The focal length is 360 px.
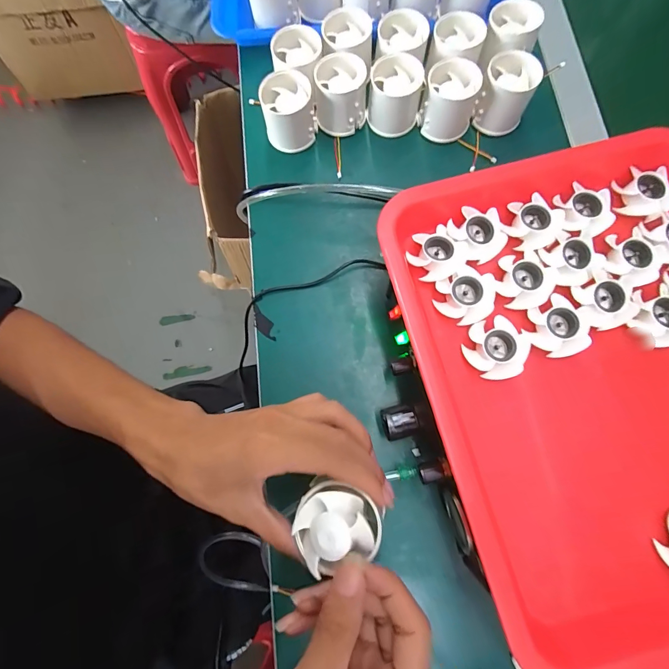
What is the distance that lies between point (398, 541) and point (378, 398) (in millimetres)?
119

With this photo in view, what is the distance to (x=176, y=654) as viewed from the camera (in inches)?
15.28

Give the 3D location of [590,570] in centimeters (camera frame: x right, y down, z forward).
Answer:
(16.7, 15.4, 23.7)

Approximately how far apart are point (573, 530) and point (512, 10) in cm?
48.5

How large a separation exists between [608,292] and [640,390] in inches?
3.04

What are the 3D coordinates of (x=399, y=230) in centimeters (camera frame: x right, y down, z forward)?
(5.0, -8.1, 28.2)

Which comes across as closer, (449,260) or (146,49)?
(449,260)

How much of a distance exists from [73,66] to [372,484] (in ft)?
5.27

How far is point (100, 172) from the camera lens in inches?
62.17

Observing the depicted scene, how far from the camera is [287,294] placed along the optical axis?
36.0 cm

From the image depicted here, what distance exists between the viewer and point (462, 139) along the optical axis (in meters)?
0.40

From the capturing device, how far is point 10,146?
1.48 meters

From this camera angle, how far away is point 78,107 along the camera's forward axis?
1.40 metres

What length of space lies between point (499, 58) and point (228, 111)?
0.67 meters

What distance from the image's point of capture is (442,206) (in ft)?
0.93

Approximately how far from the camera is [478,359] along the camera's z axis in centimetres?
26.3

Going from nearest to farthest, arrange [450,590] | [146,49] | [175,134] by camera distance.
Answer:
[450,590] < [146,49] < [175,134]

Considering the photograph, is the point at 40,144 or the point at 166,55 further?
the point at 40,144

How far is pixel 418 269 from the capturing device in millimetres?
284

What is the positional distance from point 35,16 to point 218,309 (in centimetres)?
93.2

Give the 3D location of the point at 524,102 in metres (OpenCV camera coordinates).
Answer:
(0.189, -0.231, 0.362)

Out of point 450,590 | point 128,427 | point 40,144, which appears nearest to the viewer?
point 128,427

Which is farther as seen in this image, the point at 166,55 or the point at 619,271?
the point at 166,55
